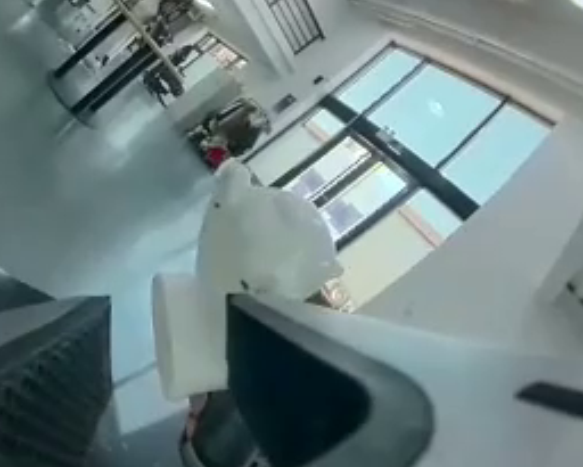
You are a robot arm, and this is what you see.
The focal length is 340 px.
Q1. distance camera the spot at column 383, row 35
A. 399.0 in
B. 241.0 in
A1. B

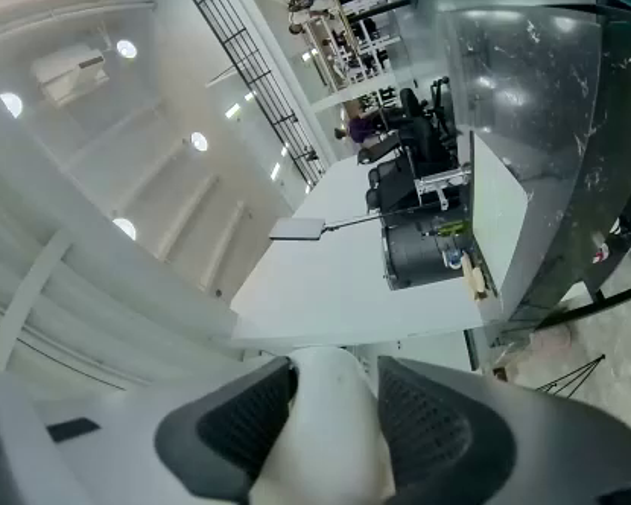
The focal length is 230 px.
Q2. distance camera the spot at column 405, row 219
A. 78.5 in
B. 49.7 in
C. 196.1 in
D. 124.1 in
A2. A

